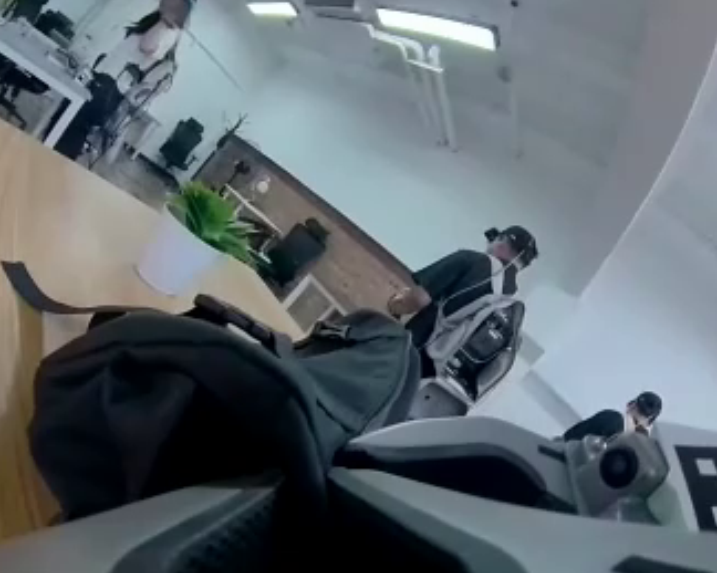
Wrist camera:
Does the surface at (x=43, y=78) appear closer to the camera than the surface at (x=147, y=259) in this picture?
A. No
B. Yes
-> A.
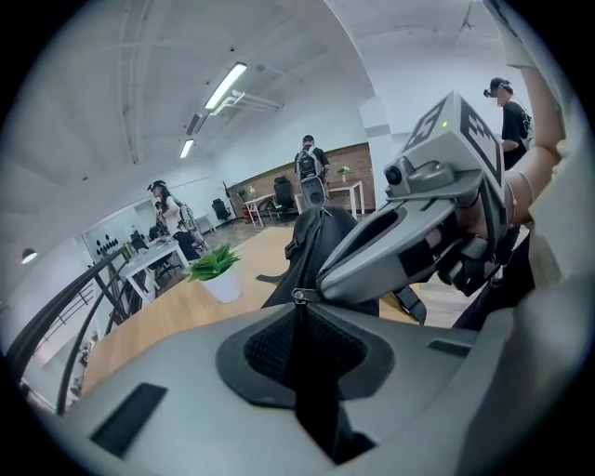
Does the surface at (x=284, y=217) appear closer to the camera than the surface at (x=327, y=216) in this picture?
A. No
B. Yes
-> A.
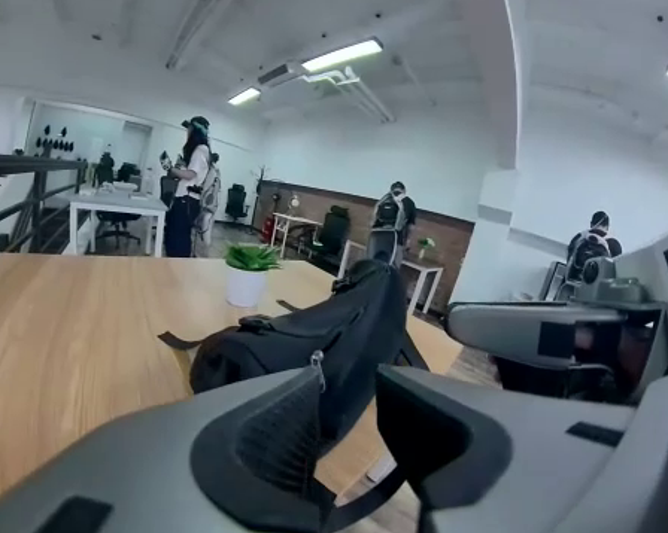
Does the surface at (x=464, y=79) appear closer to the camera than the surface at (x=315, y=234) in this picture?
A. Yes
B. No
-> A.
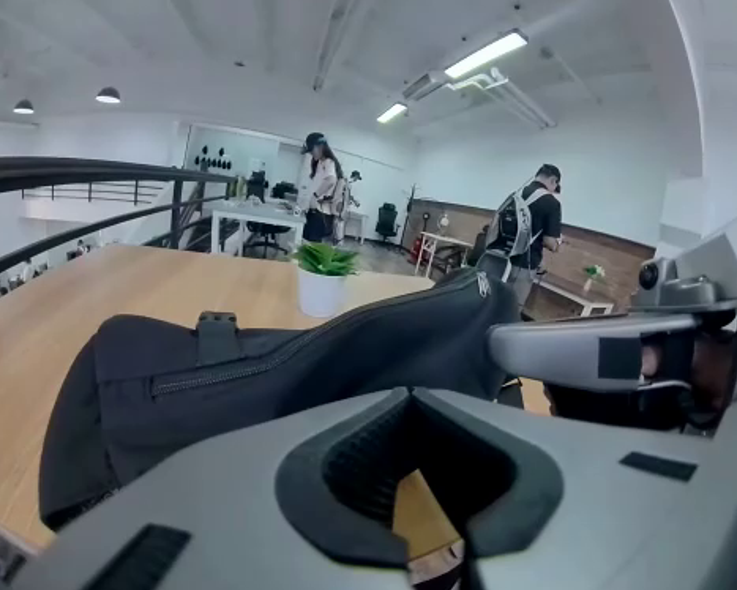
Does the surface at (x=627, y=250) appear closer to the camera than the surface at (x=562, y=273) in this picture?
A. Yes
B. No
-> A.
